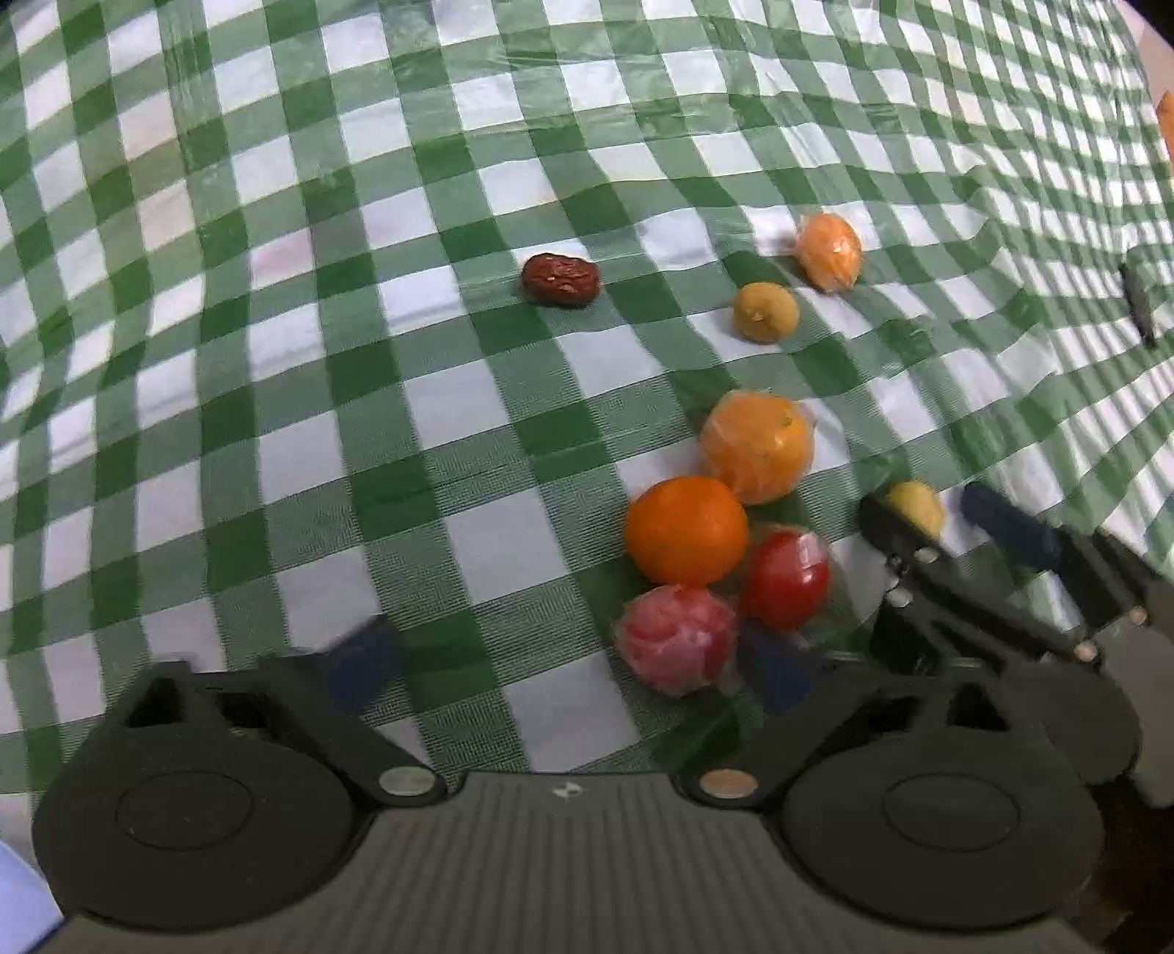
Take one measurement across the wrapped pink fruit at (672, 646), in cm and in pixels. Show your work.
Actual size ≈ 3.1 cm
Opposite edges: (667, 695), (680, 586)
Apparent size = sqrt((680 - 667)^2 + (695 - 586)^2) = 110 px
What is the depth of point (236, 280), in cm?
21.6
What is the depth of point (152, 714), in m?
0.068
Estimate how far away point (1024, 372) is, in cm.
21.1
